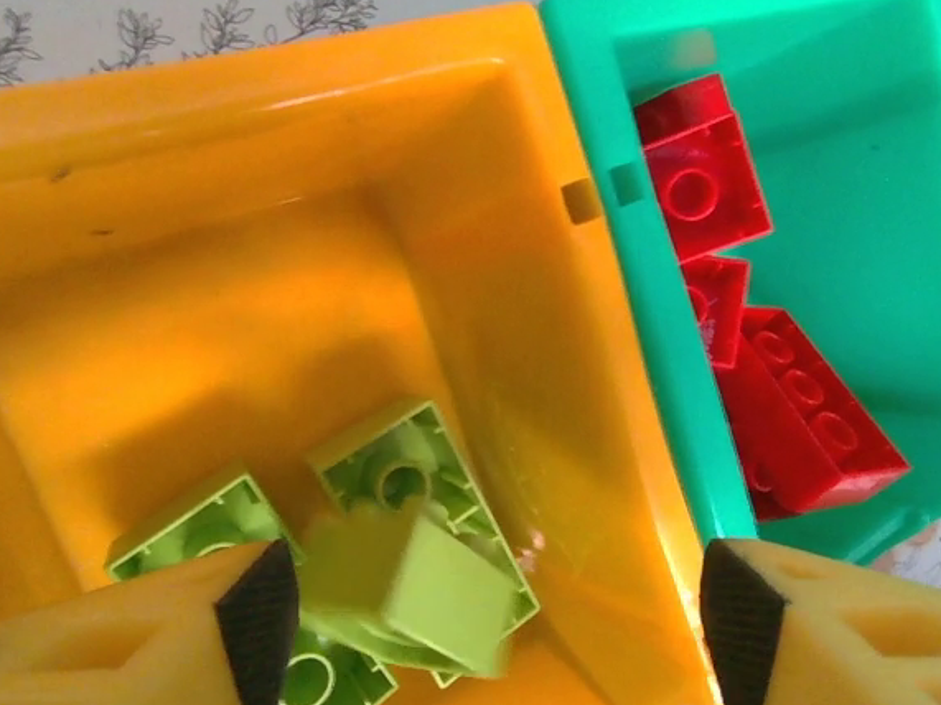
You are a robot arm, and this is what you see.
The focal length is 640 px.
In the photo, the green bin seen at 926,186 is found to the right of the gripper.
Aiming the end effector at the green bin seen at 926,186 requires, in the camera image, a move up.
Ignoring sideways offset, the green bin seen at 926,186 is ahead of the fingertips along the gripper's axis by 10.3cm.
